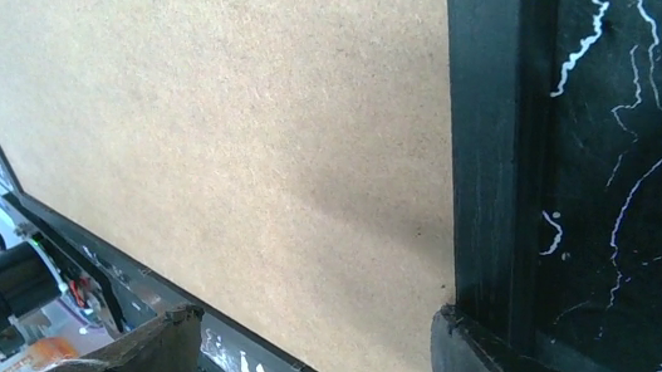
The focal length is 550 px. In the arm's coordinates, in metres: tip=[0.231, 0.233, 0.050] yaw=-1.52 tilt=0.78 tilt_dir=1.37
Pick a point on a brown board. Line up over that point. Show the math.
Brown board: pixel (211, 82)
Going straight down, the gripper lands at: (386, 259)
Gap right in the picture: about -0.076 m
Gap up in the picture: about 0.036 m
Picture right, in the arm's axes = (cos(yaw), sin(yaw)) = (cos(-1.52), sin(-1.52)) = (0.051, -0.999)
Picture up, in the arm's axes = (-sin(yaw), cos(yaw)) = (0.999, 0.051)
Move = gap right * picture right + gap up * picture up = -0.076 * (0.051, -0.999) + 0.036 * (0.999, 0.051) = (0.032, 0.078) m
Target = tip + move = (0.231, 0.233) + (0.032, 0.078) = (0.263, 0.311) m
Length of the move = sqrt(0.032^2 + 0.078^2) = 0.084 m
Already lined up (within 0.02 m)? 0.084 >= 0.02, so no
